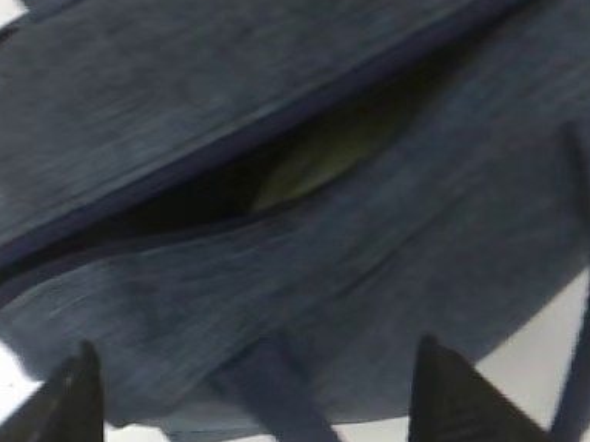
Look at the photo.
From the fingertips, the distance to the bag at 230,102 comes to 9.7 centimeters.
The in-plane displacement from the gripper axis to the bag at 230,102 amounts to 0.4 centimeters to the left and 2.6 centimeters up.
